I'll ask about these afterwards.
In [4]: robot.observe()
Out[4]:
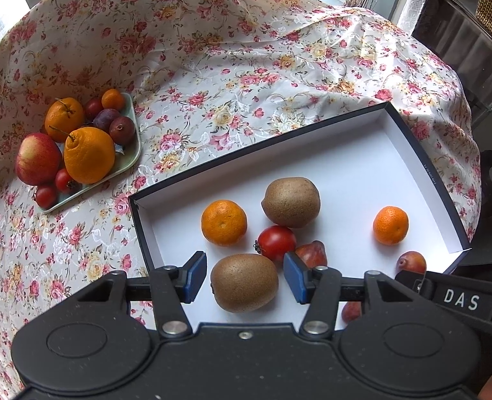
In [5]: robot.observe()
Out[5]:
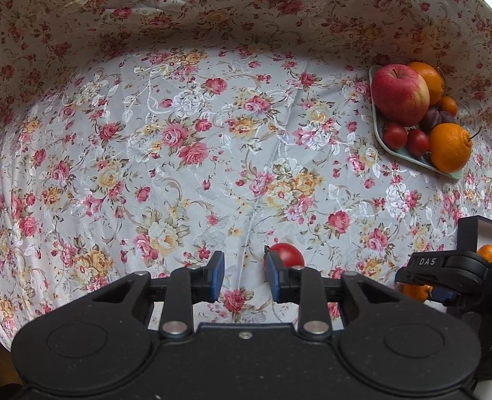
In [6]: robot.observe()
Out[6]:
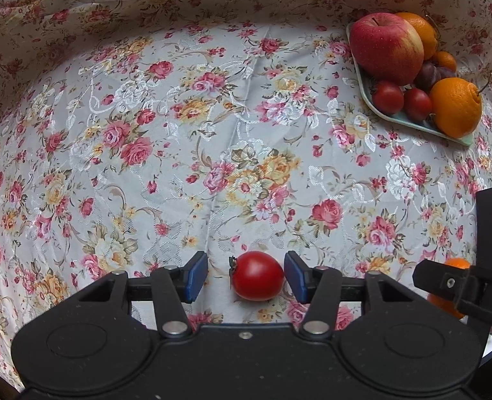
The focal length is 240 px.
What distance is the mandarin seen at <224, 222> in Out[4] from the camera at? 210 millimetres
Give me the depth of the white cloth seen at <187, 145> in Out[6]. 188 millimetres
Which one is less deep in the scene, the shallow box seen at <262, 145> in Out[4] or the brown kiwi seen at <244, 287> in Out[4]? the brown kiwi
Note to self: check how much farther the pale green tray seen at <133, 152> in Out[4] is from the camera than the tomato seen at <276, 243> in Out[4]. 70 millimetres
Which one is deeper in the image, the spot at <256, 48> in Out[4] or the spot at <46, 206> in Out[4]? the spot at <256, 48> in Out[4]
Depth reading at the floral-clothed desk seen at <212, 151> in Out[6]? 187 millimetres
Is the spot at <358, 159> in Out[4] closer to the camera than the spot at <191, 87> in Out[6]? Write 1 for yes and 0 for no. 0
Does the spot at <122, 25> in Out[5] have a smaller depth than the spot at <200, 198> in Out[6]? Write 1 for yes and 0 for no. 0
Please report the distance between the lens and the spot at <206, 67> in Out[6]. 203 millimetres
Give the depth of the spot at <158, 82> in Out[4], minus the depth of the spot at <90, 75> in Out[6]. 117 millimetres
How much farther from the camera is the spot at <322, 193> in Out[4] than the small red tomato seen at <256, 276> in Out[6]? 113 millimetres
